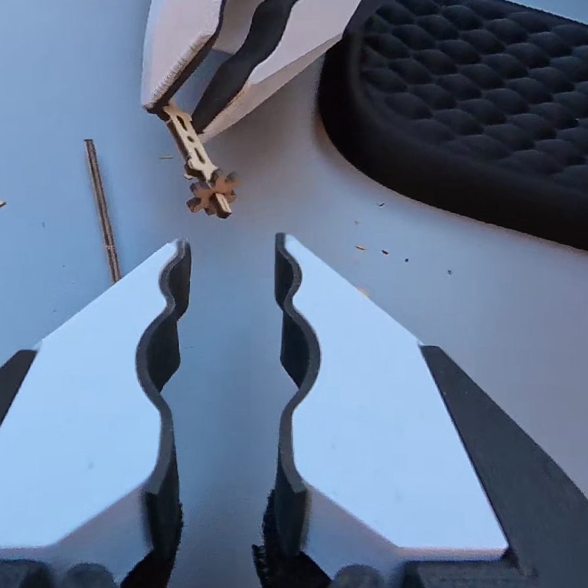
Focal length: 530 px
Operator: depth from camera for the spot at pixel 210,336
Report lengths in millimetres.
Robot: 173
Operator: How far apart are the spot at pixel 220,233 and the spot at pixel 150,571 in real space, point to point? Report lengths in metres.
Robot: 0.110
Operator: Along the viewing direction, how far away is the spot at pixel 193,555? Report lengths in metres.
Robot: 0.143
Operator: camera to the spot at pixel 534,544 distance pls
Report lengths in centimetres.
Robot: 6.8
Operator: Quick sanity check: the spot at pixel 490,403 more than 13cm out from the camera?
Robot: no
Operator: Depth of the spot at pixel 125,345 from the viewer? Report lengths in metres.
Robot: 0.092
